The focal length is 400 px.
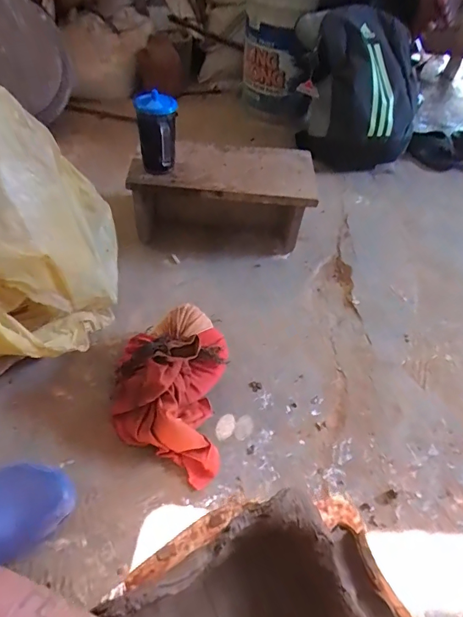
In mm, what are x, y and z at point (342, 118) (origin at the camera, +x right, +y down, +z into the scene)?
(293, -500, 1059)

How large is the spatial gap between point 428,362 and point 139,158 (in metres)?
0.72

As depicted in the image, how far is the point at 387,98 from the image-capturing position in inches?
40.09

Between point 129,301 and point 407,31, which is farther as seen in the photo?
point 407,31

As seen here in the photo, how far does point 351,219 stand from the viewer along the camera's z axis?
40.20 inches

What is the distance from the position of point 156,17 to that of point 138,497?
1489 mm

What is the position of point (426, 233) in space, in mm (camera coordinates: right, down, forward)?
(481, -185, 992)

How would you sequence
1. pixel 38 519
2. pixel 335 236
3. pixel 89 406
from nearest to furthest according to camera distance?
pixel 38 519, pixel 89 406, pixel 335 236

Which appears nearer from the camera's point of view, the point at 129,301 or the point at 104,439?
the point at 104,439

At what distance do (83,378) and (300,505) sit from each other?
427 mm

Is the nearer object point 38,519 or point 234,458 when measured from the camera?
point 38,519

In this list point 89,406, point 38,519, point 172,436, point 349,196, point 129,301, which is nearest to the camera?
point 38,519

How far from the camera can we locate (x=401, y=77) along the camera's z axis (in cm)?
101.0

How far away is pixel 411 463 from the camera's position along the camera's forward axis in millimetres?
619

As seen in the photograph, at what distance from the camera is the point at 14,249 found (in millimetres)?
538

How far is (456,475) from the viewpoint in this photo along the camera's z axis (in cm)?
60.7

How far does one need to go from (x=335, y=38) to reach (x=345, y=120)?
0.19 m

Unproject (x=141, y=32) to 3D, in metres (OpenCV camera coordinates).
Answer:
(-0.314, -0.958, 1.399)

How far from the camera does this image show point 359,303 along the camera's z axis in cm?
83.5

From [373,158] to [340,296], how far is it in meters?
0.50

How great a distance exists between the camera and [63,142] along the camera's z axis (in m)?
1.20

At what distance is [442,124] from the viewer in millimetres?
1389

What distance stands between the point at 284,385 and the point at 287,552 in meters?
0.31
